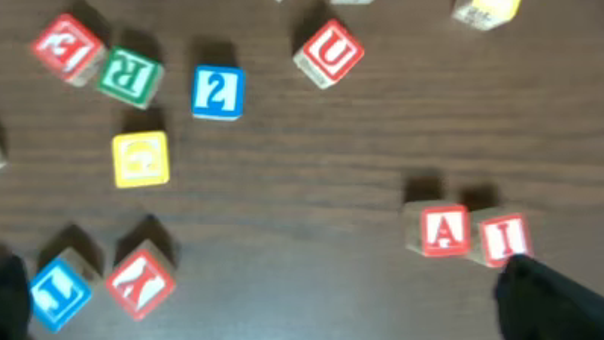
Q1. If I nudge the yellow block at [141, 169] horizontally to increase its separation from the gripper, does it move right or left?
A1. Left.

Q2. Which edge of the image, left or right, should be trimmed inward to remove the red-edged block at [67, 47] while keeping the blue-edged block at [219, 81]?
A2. Left.

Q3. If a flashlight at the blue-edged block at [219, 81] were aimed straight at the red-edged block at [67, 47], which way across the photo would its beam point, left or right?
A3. Left.

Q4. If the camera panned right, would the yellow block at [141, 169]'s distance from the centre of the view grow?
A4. Yes.

